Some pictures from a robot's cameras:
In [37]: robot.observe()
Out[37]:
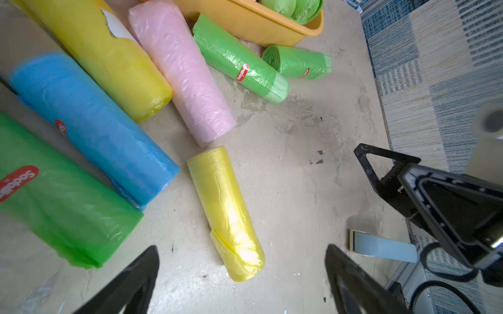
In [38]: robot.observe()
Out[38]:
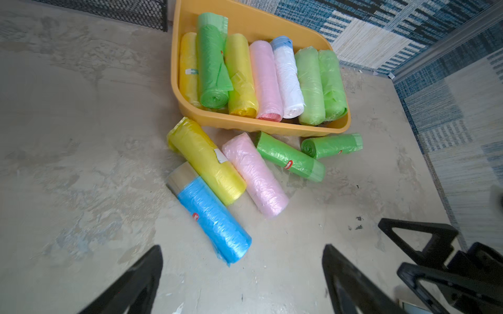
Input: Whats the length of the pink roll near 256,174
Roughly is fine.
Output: 133 mm.
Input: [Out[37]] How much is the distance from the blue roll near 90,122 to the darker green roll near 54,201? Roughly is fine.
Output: 52 mm.
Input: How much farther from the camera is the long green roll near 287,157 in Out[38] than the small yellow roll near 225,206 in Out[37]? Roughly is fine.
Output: 138 mm.
